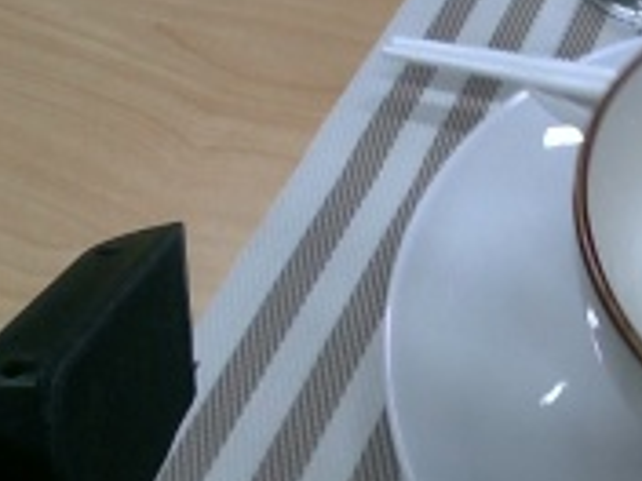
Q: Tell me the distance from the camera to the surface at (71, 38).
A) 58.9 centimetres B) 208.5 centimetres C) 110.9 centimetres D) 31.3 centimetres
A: D
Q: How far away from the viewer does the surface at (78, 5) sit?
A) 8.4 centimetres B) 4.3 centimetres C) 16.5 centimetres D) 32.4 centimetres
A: D
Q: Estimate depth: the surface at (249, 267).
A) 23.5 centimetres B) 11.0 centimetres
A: A
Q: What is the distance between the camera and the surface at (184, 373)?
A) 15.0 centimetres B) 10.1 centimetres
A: B
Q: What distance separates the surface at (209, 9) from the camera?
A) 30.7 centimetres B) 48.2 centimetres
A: A
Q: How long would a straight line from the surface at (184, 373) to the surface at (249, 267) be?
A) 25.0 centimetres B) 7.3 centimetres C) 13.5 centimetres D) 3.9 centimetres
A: C
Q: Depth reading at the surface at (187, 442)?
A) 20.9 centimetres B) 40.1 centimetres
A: A
